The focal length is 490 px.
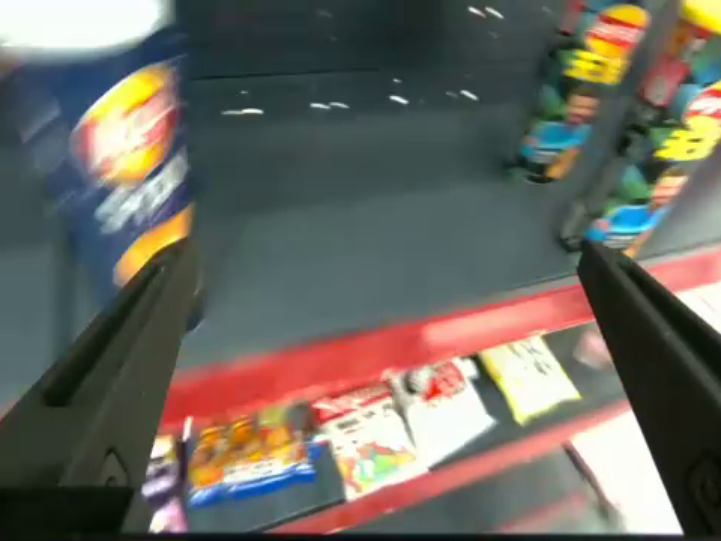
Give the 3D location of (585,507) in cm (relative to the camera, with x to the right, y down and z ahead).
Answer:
(51.2, 53.9, 110.5)

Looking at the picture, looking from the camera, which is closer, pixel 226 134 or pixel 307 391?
pixel 307 391

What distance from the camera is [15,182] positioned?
410mm

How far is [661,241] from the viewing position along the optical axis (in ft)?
1.536

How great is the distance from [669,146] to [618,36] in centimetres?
11.5

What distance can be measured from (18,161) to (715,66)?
21.39 inches

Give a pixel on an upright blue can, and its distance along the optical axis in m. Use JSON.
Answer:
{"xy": [101, 136], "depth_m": 0.217}

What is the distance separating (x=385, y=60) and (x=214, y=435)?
1.676 ft

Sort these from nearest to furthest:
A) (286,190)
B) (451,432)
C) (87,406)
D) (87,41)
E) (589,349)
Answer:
(87,406), (87,41), (286,190), (451,432), (589,349)

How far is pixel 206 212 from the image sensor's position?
421 mm

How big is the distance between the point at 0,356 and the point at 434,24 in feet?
1.689

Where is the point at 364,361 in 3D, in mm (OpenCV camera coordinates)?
(3, 67, 360)

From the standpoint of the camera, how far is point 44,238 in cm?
37.6

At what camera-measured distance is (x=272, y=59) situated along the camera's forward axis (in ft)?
1.638

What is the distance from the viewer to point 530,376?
833 millimetres

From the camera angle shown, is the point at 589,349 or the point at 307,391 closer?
the point at 307,391

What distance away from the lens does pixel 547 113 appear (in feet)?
1.523

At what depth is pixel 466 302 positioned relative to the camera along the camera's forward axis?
1.257 feet
